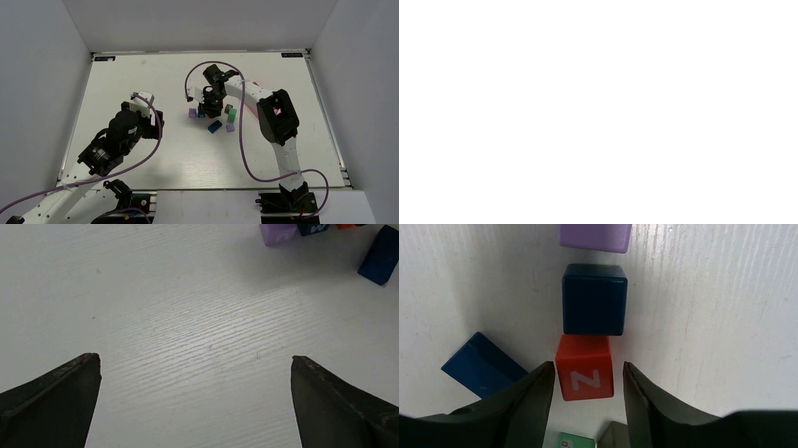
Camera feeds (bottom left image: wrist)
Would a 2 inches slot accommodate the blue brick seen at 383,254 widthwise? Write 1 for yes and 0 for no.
1

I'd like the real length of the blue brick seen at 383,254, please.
Around 2.4 inches, longest side.

